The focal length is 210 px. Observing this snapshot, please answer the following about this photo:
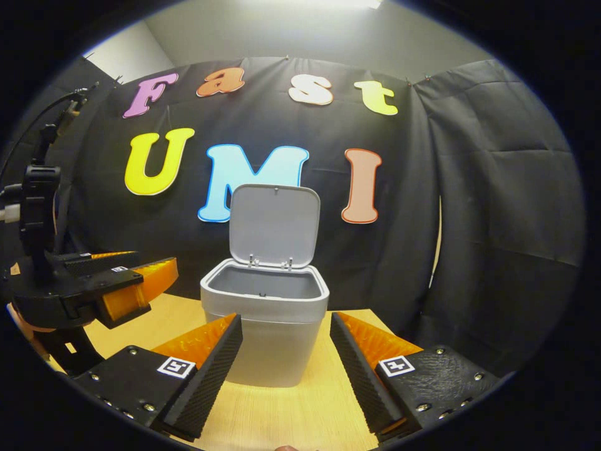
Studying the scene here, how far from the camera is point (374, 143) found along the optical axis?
0.67m

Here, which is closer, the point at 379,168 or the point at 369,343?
the point at 369,343

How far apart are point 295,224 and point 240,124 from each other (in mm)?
486

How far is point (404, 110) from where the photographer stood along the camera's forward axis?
26.87 inches

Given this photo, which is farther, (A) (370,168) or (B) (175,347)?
(A) (370,168)

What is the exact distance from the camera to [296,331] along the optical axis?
236 millimetres

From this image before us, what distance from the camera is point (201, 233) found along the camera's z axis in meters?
0.60

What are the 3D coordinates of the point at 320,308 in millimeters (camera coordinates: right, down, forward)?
(27, 122, 238)

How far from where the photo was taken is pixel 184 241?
0.60 meters

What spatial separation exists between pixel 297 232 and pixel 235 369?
337mm

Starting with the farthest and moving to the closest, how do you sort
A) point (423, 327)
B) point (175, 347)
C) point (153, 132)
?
point (423, 327), point (153, 132), point (175, 347)

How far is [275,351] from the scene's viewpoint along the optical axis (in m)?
0.24

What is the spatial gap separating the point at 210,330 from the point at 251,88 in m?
0.89

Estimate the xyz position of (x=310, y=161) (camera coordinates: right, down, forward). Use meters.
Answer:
(0.035, -0.239, 0.630)

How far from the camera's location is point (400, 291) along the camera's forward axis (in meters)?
0.71

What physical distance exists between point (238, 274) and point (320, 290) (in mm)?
204

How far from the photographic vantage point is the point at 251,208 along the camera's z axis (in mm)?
407

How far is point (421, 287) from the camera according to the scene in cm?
68.7

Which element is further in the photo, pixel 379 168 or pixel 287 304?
pixel 379 168

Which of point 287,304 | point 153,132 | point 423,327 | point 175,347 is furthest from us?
point 423,327

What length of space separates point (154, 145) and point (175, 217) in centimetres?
35.4

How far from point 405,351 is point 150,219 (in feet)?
2.57

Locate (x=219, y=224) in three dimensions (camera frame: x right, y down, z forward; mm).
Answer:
(-260, -5, 602)
